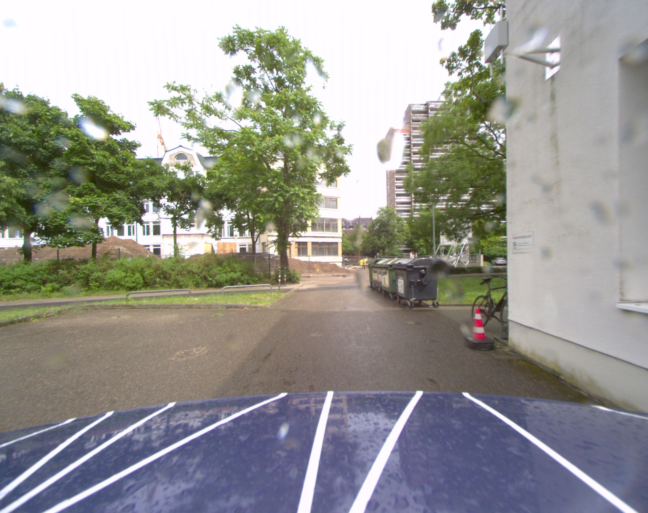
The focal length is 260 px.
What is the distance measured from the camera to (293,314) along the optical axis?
7.70 m

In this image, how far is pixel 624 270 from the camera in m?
2.28

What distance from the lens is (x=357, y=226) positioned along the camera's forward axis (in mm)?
65521

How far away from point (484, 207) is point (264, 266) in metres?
20.3

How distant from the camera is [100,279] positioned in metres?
12.8

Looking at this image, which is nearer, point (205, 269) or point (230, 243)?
point (205, 269)

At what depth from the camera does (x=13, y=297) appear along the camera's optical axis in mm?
11399

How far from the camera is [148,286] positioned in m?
13.9

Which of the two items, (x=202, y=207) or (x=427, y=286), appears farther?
(x=202, y=207)

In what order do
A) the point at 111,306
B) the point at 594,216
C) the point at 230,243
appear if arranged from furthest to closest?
the point at 230,243
the point at 111,306
the point at 594,216

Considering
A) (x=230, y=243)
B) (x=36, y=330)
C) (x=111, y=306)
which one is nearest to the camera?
(x=36, y=330)

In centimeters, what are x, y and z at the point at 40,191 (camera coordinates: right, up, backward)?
(-1433, 327, -1386)

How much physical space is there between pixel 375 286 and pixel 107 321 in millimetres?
9614

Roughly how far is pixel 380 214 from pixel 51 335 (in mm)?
55309

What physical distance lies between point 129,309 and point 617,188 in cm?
1061

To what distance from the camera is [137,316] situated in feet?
25.6

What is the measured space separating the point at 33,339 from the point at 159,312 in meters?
2.60

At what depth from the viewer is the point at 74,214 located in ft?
41.4

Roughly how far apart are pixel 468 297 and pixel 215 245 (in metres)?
45.4

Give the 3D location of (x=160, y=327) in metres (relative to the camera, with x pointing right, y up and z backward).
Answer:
(-3.95, -1.73, -6.50)

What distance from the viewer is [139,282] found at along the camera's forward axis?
13.0 m

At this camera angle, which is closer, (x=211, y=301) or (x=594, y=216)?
(x=594, y=216)

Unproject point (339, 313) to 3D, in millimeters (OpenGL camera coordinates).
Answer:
(523, -1826, -8465)
